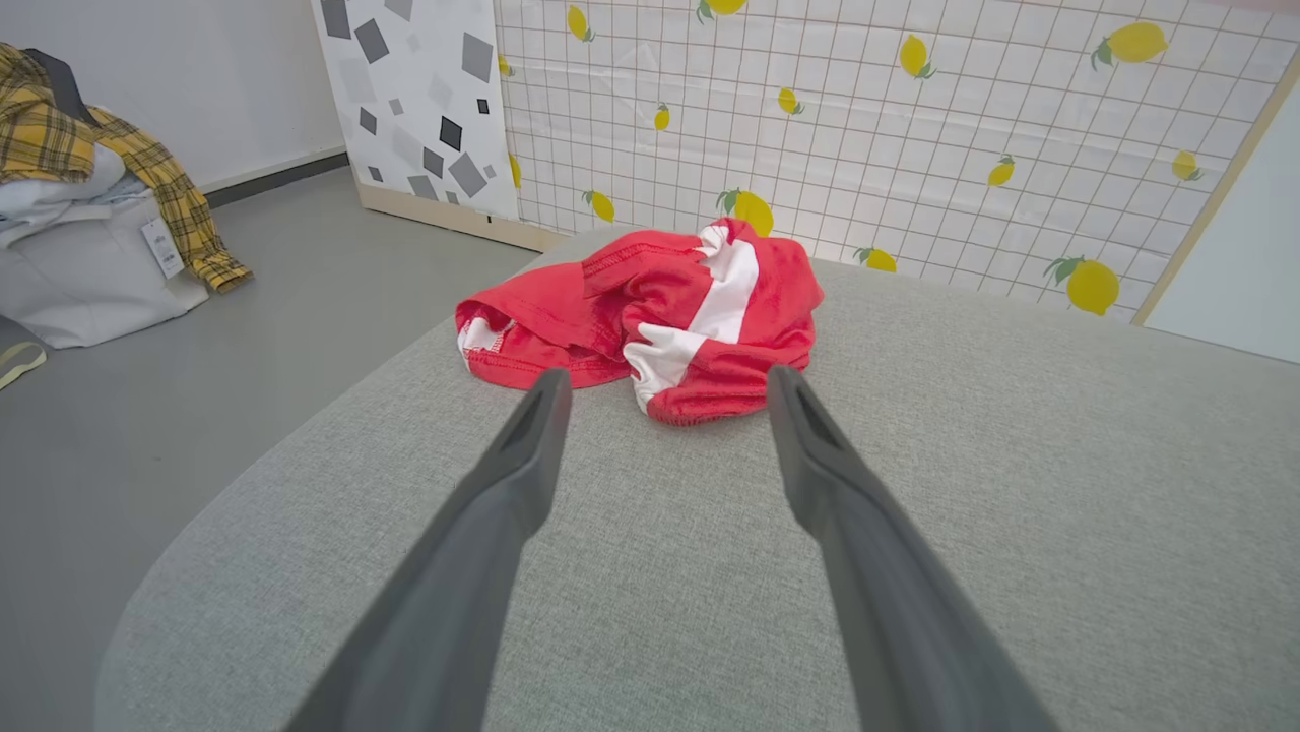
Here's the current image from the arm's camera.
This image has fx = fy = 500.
How far does the garment at pixel <678, 313> lie from the point of view of this shot? Approximately 11 inches
Give me the width of the garment at pixel <678, 313>, please. Approximately 4 inches
Give me the longest visible dimension of the garment at pixel <678, 313>. Approximately 9 inches
